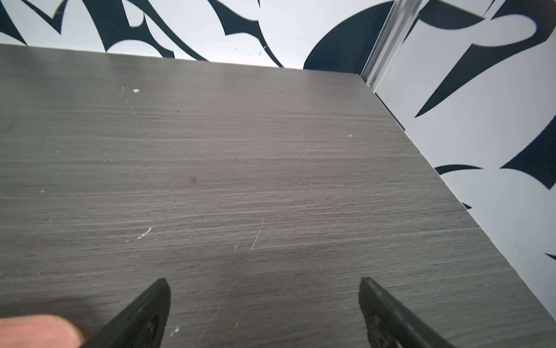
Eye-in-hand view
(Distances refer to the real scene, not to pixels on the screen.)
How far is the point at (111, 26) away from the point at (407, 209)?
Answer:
Approximately 52.5 cm.
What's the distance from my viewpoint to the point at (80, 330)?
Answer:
Approximately 11.9 cm.
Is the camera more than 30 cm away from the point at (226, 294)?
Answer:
No.
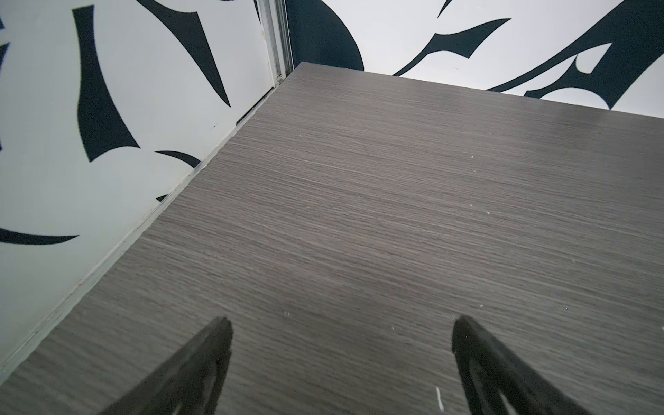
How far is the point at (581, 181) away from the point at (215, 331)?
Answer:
Approximately 33.9 cm.
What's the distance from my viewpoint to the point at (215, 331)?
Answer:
Approximately 9.1 cm.
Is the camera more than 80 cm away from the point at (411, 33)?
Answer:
No.
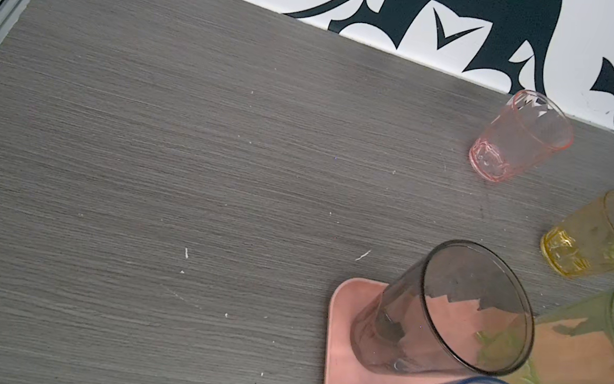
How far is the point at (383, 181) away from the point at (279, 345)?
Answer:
Approximately 23.2 cm.
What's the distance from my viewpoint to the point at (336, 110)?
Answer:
Approximately 48.5 cm.
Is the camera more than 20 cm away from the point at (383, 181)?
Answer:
Yes.
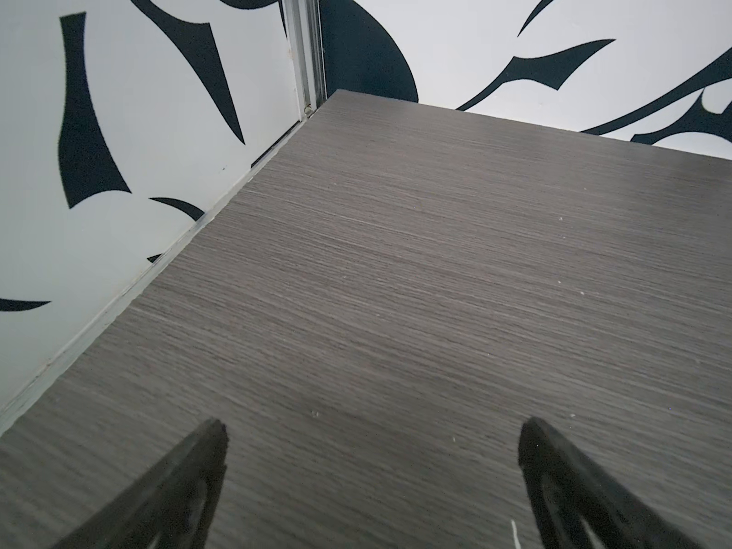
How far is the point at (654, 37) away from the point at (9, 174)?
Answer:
Approximately 55.1 cm.
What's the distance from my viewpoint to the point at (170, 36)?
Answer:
Approximately 25.1 cm.
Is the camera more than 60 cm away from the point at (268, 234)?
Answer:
No.
